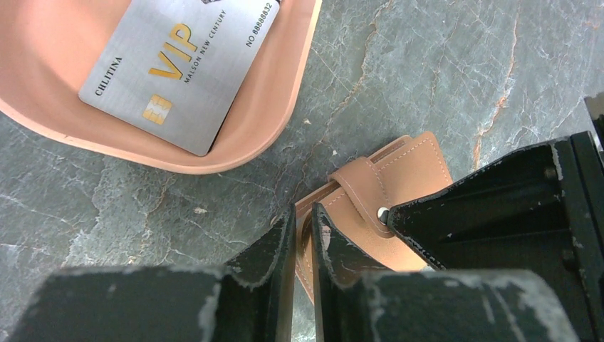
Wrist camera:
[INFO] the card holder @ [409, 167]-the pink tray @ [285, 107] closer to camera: the pink tray
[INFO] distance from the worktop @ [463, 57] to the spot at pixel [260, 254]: 21.6 cm
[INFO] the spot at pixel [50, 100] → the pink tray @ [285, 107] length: 8.7 cm
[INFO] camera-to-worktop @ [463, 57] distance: 22.3 cm
